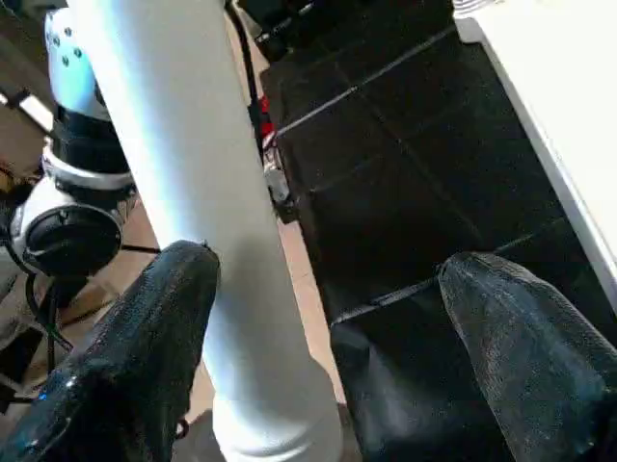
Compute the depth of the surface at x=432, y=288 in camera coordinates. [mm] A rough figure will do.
about 262 mm
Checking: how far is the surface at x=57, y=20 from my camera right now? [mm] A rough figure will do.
about 304 mm
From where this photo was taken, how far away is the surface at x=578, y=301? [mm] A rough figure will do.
about 211 mm
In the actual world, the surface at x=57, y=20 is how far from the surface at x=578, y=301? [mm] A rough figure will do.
about 423 mm
